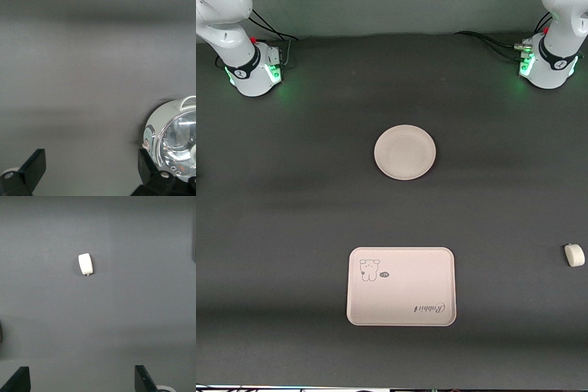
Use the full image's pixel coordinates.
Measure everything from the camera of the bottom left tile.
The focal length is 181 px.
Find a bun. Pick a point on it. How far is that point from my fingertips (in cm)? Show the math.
Where the fingertips would meet: at (83, 377), depth ≈ 16.4 cm
Bun: at (86, 264), depth ≈ 55.3 cm
Forward = object depth − fingertip depth = 55.3 − 16.4 = 38.9 cm
Right of the fingertips ≈ -1.5 cm
Down from the fingertips ≈ -20.0 cm
Straight-line distance = √(forward² + right² + down²) = √(38.9² + (-1.5)² + (-20.0)²) = 43.8 cm
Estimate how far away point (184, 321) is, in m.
0.602
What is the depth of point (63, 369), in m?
0.644
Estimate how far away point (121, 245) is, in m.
0.570
